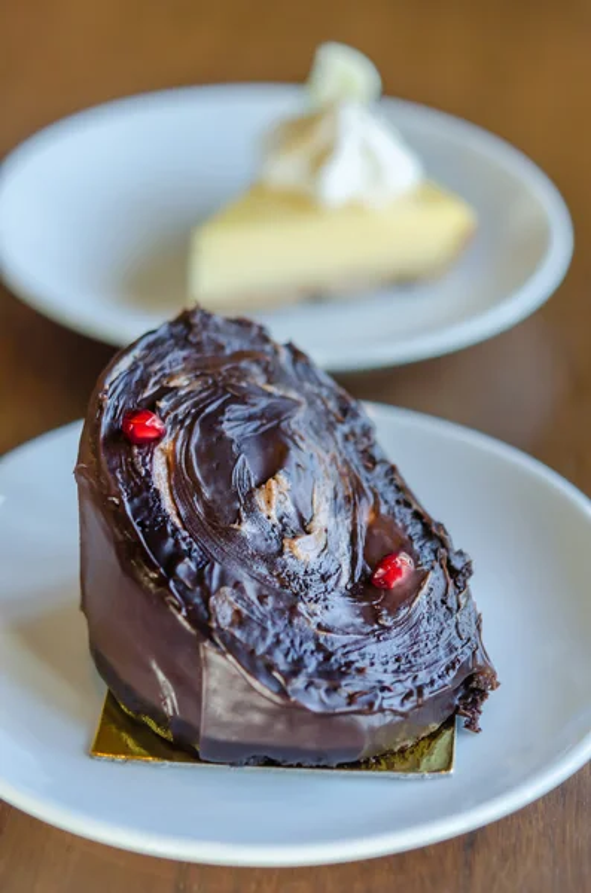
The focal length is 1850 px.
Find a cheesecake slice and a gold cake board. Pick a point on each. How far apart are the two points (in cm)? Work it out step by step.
Cheesecake slice: pixel (320, 247), depth ≈ 58.4 cm
Gold cake board: pixel (163, 752), depth ≈ 38.2 cm
Offset across the image ≈ 13.1 cm
Depth offset = 58.4 - 38.2 = 20.2 cm
Straight-line distance = sqrt(offset across the image^2 + depth offset^2) = sqrt(13.1^2 + 20.2^2) = 24.1 cm
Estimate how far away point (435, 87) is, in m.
0.711
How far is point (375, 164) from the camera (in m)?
0.582
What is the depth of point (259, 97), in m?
0.659
